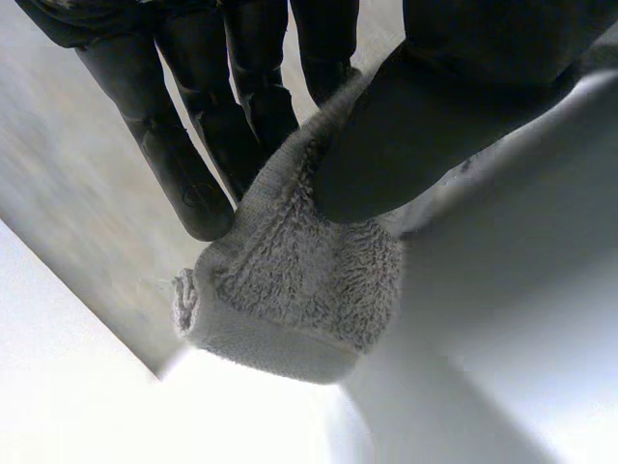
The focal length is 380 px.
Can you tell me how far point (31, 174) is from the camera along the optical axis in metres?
0.54

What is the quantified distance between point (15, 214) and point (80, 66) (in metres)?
0.23

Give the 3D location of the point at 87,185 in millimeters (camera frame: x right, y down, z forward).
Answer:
(-324, -73, 549)

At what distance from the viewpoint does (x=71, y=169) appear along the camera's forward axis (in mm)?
541

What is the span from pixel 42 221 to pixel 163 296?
0.20m

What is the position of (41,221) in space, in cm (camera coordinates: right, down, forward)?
(-39.3, -2.0, 54.9)

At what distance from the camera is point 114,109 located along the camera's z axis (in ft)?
1.75

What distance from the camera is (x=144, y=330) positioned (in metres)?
0.60

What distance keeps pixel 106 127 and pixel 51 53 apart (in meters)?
0.11

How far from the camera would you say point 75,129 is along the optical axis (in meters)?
0.53

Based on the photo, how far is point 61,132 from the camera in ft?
1.74

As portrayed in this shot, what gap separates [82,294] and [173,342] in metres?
0.16

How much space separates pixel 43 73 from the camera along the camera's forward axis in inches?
20.22

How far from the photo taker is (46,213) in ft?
1.80

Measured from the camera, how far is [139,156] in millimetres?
552

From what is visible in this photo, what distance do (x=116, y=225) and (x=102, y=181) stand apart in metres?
0.07

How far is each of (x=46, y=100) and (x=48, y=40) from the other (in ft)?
0.26

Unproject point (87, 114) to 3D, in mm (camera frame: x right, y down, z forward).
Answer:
(-314, -170, 530)
